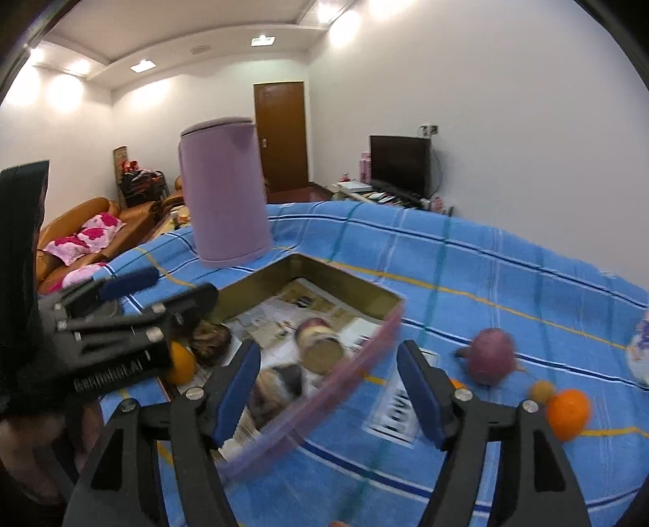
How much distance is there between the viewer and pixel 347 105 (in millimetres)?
2467

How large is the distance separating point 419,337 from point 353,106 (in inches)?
116.49

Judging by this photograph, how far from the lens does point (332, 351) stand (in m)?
0.190

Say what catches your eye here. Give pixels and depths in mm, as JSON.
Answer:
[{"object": "purple round fruit", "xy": [489, 359], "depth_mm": 155}]

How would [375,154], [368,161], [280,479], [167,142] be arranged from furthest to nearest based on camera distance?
[167,142] → [368,161] → [375,154] → [280,479]

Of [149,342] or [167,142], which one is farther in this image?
[167,142]

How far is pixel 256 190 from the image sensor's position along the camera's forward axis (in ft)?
1.185

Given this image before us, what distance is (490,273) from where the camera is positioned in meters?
0.290

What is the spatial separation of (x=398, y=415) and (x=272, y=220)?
42.0cm

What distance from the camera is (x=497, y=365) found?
0.498ft

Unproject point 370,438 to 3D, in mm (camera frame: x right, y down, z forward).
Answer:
(30, 114, 149)

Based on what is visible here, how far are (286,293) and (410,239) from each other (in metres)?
0.194

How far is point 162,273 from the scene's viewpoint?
1.161 feet

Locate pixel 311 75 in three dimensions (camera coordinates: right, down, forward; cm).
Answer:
(-26.7, -348.1, 318.4)

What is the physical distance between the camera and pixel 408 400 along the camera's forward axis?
173mm

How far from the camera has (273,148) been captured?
3863mm

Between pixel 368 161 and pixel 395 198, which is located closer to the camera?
pixel 395 198

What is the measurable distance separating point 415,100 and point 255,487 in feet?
7.233
